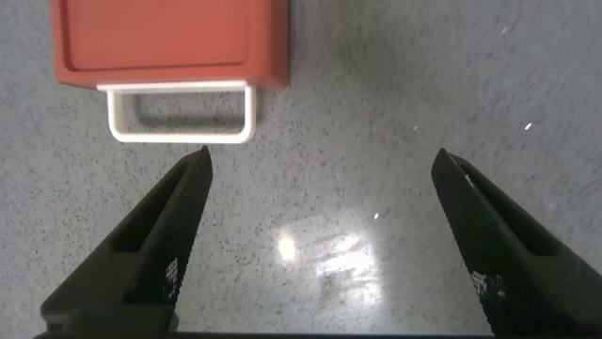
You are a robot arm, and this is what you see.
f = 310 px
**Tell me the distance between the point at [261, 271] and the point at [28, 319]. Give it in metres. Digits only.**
0.333

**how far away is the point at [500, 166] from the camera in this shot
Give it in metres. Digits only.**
0.281

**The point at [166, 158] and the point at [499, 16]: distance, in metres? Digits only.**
0.355

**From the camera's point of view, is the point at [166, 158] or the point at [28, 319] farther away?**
point at [28, 319]

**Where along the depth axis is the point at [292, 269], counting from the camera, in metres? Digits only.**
0.330

